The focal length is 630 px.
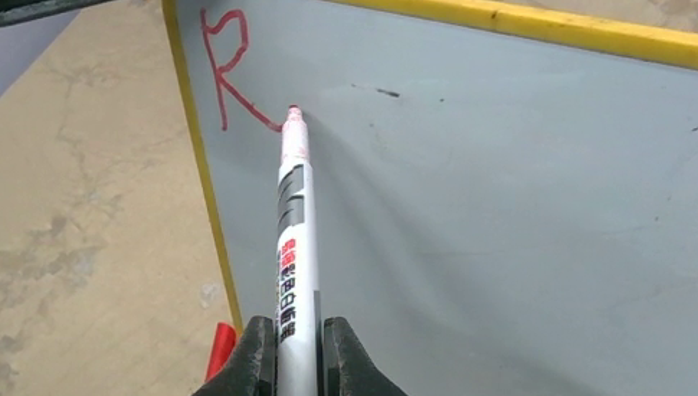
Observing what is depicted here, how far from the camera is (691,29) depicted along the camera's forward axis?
1.331ft

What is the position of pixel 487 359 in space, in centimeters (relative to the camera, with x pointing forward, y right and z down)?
(21.4, 4.7, 5.6)

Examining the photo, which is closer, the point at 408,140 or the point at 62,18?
the point at 408,140

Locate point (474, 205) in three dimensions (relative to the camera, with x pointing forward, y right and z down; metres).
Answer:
(0.186, 0.036, 0.003)

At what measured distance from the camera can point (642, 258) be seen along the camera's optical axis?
162 millimetres

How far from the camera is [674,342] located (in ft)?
0.550

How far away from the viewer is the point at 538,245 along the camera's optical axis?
0.179m

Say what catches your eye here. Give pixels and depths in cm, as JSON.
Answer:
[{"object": "red marker", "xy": [294, 270], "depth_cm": 14.7}]

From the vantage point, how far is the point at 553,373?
0.199 meters

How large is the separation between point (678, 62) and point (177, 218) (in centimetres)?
35.2

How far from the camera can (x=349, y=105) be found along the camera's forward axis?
0.649 feet

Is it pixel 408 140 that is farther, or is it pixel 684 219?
pixel 408 140

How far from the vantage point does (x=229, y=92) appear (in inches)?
9.05

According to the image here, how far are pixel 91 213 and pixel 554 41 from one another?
0.393m

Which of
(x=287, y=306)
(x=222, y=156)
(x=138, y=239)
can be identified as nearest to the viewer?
(x=287, y=306)

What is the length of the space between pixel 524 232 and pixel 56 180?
16.54 inches

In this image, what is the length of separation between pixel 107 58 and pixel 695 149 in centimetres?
52.3

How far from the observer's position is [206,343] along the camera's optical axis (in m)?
0.369
